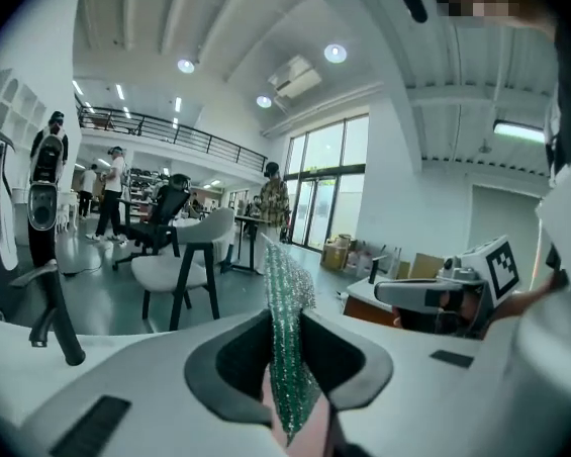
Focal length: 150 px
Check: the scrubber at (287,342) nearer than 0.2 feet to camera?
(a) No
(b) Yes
a
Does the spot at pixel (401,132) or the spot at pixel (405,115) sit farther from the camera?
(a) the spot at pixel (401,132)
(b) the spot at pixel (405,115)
a
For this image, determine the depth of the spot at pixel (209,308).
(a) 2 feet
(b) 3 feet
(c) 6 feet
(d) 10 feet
b
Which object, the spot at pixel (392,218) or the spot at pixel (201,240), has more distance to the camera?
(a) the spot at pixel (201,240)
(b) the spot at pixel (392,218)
b
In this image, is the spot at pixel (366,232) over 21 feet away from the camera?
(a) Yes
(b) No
b
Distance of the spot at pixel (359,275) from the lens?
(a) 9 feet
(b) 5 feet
a
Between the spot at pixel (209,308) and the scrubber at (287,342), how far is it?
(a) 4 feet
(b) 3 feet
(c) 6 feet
a
